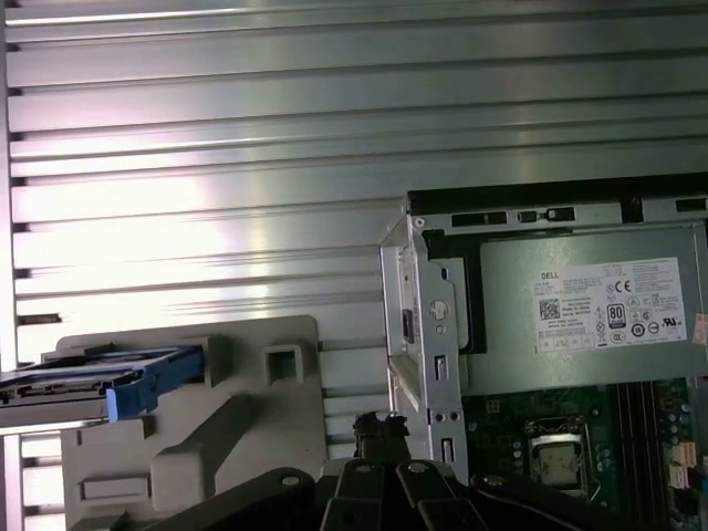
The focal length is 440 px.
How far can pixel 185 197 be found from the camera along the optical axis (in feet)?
1.230

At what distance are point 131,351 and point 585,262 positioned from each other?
331mm

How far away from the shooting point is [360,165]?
0.379 metres

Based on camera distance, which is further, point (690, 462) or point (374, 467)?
point (690, 462)

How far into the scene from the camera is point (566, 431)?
352 mm

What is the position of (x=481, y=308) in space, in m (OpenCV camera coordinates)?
(0.060, 0.018, 0.207)

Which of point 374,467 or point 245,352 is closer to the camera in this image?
point 374,467

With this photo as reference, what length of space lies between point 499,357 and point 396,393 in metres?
0.128

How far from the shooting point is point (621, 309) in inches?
8.63

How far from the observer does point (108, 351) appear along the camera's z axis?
0.349 meters

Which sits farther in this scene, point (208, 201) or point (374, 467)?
point (208, 201)

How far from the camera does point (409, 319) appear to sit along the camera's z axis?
320mm

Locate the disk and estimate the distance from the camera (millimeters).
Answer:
(105, 382), 216 millimeters

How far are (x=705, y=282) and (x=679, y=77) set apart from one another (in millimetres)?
271

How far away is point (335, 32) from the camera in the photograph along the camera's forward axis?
1.260 ft

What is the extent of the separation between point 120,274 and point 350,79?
261mm

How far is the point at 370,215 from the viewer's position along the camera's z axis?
0.377m

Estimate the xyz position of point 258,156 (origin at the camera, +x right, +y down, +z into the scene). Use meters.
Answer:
(-0.083, -0.099, 0.378)
